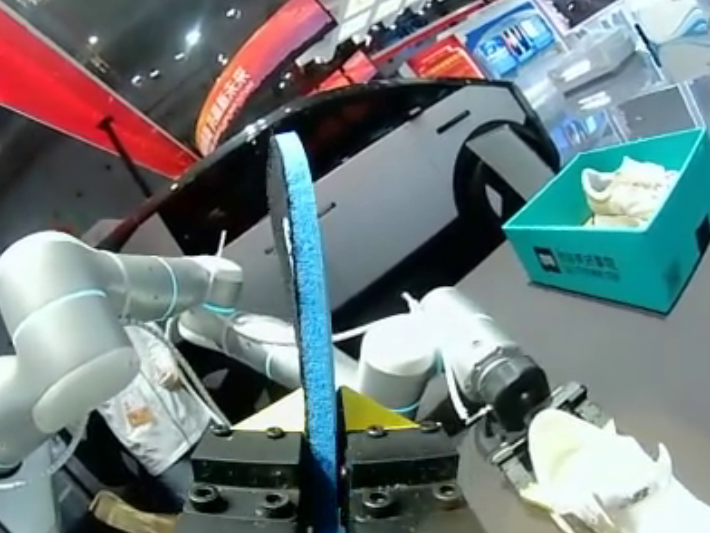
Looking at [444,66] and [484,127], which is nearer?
[484,127]

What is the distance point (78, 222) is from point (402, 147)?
525.3cm

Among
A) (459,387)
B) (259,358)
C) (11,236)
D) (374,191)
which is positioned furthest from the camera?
(11,236)

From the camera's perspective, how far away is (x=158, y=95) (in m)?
5.23

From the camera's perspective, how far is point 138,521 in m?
1.40

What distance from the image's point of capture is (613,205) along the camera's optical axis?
2.007ft

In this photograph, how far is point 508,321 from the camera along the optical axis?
0.71 meters

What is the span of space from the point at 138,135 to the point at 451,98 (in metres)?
4.97

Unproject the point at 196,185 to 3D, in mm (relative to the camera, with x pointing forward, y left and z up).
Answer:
(2551, 1134, 578)

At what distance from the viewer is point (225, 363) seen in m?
2.61

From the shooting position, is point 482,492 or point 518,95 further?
point 518,95

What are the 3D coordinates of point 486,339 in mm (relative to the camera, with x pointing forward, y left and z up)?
(470, -170, -95)

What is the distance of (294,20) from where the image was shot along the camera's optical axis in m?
5.25

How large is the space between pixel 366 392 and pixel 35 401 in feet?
1.33

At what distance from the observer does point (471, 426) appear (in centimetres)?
52.4

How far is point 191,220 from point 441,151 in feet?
6.22

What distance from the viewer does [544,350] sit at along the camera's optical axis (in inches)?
21.96

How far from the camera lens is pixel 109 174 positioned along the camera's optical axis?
16.554 ft

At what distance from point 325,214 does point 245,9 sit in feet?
15.81

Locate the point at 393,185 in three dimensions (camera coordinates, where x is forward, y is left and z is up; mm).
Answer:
(2665, -278, 567)

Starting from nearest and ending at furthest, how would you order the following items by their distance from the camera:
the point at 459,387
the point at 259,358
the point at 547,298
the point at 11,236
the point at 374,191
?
the point at 459,387 < the point at 259,358 < the point at 547,298 < the point at 374,191 < the point at 11,236

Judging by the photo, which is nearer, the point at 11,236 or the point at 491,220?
the point at 491,220

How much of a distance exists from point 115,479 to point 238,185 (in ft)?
8.82
